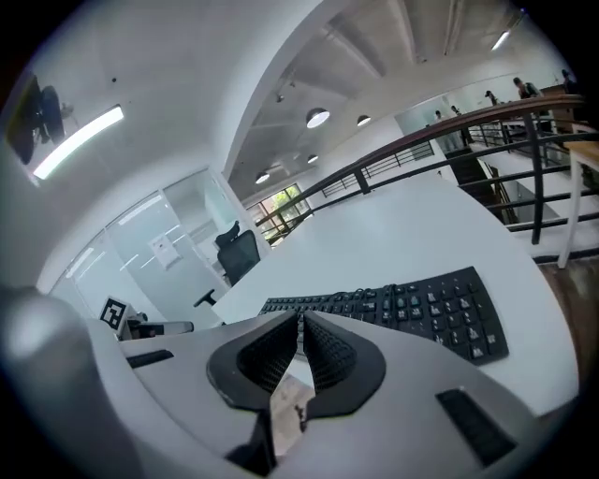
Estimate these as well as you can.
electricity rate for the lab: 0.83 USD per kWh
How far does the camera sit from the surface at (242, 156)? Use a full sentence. Relative to the camera, the surface at (242, 156) sits at a depth of 3.72 meters.
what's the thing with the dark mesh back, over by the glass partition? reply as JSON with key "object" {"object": "office chair"}
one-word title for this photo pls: Workspace
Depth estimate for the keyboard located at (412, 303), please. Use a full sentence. From the viewpoint of this photo, the keyboard located at (412, 303) is 0.15 meters away.
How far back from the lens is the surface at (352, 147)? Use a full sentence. The distance from the camera to the surface at (352, 147) comes out to 4.80 meters.
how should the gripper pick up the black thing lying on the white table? Grip it across its narrow side near the middle, and lift slowly so it stays level.
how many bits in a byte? 8 bits
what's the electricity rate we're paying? 0.83 USD per kWh
